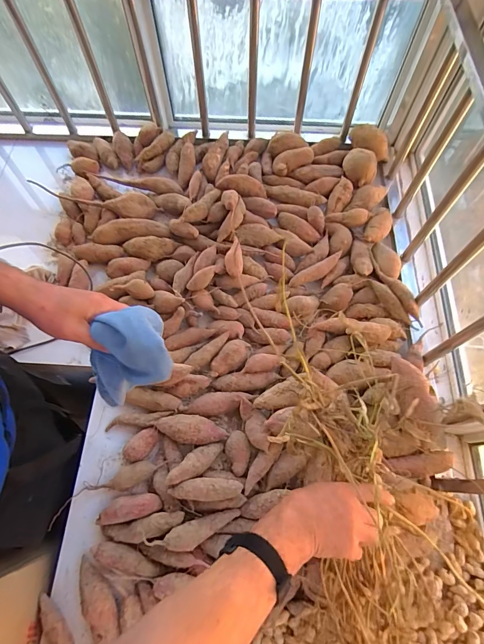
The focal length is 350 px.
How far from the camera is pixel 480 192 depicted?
801 millimetres

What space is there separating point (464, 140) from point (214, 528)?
3.782 feet

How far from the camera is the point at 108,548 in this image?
0.588 metres

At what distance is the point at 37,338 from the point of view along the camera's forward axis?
765 millimetres

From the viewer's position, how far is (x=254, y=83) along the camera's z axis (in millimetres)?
936

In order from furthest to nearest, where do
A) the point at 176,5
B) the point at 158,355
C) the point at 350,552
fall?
1. the point at 176,5
2. the point at 350,552
3. the point at 158,355

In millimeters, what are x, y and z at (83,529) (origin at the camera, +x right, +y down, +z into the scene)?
(-278, 365, 618)

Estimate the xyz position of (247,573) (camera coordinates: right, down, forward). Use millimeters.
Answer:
(6, 255, 355)

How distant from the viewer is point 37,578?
0.586m

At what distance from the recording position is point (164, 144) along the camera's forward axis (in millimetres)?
946

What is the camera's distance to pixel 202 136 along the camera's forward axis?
1013 mm

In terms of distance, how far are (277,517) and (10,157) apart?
4.069ft

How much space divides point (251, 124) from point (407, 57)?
1.362 ft

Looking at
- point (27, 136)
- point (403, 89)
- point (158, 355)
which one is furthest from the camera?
point (27, 136)

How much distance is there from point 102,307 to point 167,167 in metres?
0.652

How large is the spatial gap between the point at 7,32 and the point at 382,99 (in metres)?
0.969

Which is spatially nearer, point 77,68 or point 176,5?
point 176,5

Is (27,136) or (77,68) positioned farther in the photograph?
(27,136)

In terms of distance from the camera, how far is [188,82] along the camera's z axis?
92.4cm

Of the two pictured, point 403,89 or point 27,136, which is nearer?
point 403,89

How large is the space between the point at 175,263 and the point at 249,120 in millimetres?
540

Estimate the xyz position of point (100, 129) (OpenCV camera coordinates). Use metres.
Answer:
(-0.427, -0.582, 1.063)

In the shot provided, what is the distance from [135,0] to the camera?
0.719m
